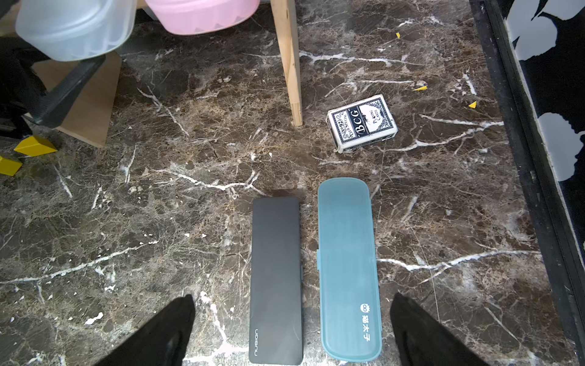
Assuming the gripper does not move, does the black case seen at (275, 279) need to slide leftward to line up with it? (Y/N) N
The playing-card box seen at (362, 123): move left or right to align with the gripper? left
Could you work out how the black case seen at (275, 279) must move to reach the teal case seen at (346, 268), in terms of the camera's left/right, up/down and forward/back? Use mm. right by 95, up by 14 and back by 1
